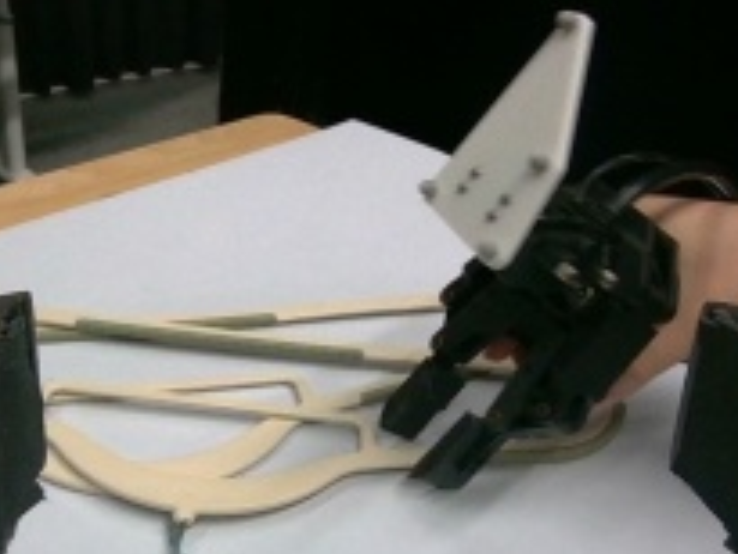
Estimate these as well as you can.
Of the surface at <304, 325> and the surface at <462, 214>, the shallower in depth is the surface at <462, 214>.
Measured in 3D, the distance from the surface at <581, 465> to the surface at <109, 264> is 0.289 m.
Of the surface at <509, 537> and the surface at <109, 264>, the camera is closer to the surface at <509, 537>.
The surface at <70, 494> lies at a distance from the surface at <286, 372> of about 0.128 m.
From the lens, the surface at <286, 372> is about 0.399 m away.
